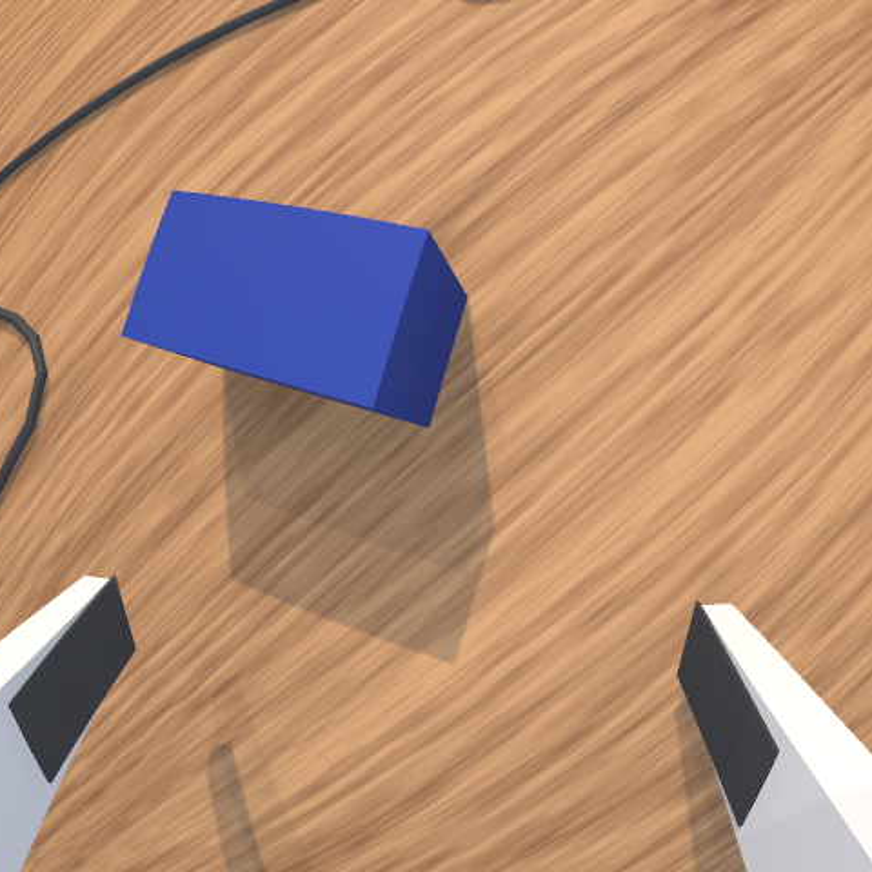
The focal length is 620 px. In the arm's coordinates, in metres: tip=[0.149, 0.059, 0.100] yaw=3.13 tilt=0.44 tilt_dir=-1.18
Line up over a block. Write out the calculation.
Block: at (302, 300)
Spot straight below the gripper: (422, 615)
Offset right in the picture ≈ -0.012 m
Offset up in the picture ≈ 0.054 m
Picture right, in the arm's axes = (cos(yaw), sin(yaw)) = (cos(3.13), sin(3.13)) = (-1.000, 0.012)
Picture up, in the arm's axes = (-sin(yaw), cos(yaw)) = (-0.012, -1.000)
Move = offset right × picture right + offset up × picture up = -0.012 × (-1.000, 0.012) + 0.054 × (-0.012, -1.000) = (0.011, -0.054) m
New position = tip + move = (0.149, 0.059) + (0.011, -0.054) = (0.160, 0.005) m
Distance to move = √(0.011² + (-0.054)²) = 0.055 m
Lined up already (within 0.02 m)? 0.055 ≥ 0.02, so no
